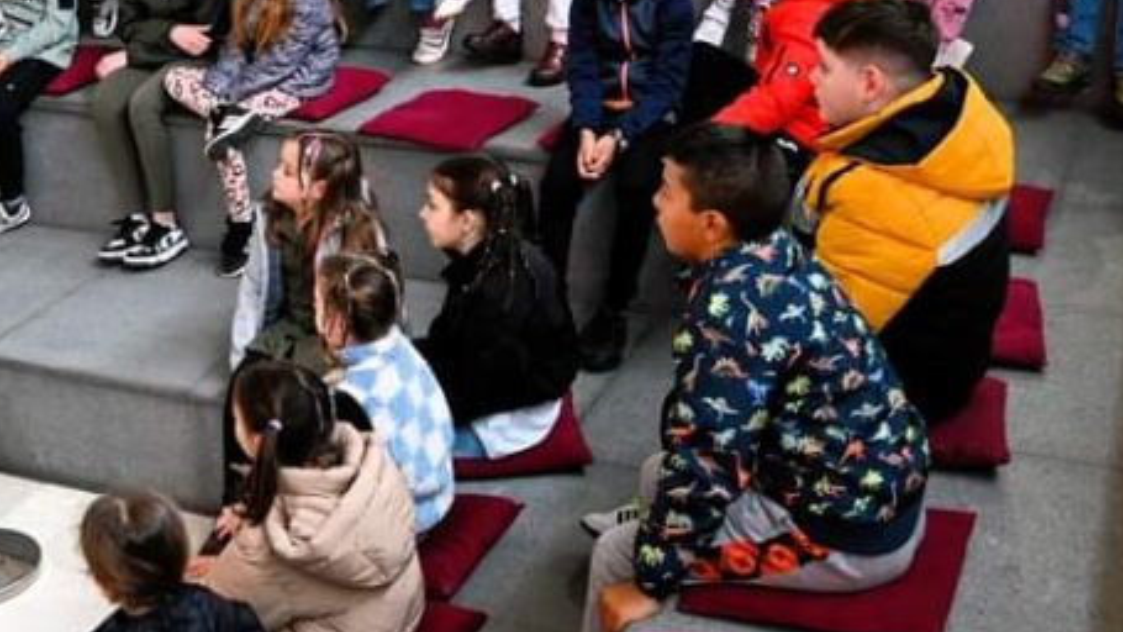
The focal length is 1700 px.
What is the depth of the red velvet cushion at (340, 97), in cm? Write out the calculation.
Edge pixels: (289, 116), (391, 77)
True size ≈ 38.5 cm
Size in pixels = sqrt((391 - 289)^2 + (116 - 77)^2) = 109 px
Distance from the camera = focal length * true size / size in pixels = 1700 * 38.5 / 109 = 600.5 cm
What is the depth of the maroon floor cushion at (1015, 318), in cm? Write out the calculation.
Edge pixels: (1027, 278), (1017, 370)
True size ≈ 23.3 cm
Size in pixels = sqrt((1027 - 1017)^2 + (370 - 278)^2) = 93 px
Distance from the camera = focal length * true size / size in pixels = 1700 * 23.3 / 93 = 425.9 cm
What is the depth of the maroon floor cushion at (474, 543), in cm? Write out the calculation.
Edge pixels: (510, 496), (427, 596)
True size ≈ 31.8 cm
Size in pixels = sqrt((510 - 427)^2 + (596 - 496)^2) = 130 px
Distance from the camera = focal length * true size / size in pixels = 1700 * 31.8 / 130 = 415.8 cm
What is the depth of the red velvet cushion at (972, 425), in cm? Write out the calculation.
Edge pixels: (992, 374), (992, 474)
True size ≈ 21.8 cm
Size in pixels = 474 - 374 = 100 px
Distance from the camera = focal length * true size / size in pixels = 1700 * 21.8 / 100 = 370.6 cm
